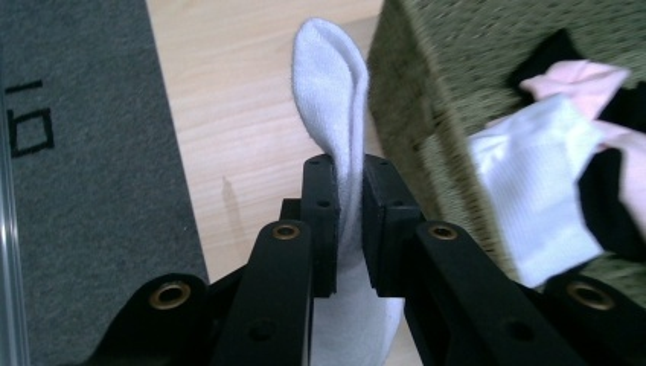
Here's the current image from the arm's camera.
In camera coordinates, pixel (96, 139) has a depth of 90.9 cm.
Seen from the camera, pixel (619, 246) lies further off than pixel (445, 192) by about 5.6 cm.
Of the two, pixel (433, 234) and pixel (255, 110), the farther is pixel (255, 110).
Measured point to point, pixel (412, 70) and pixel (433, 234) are 14.6 cm apart.
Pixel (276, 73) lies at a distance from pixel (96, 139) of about 84.7 cm.
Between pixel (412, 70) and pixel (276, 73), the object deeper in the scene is pixel (276, 73).
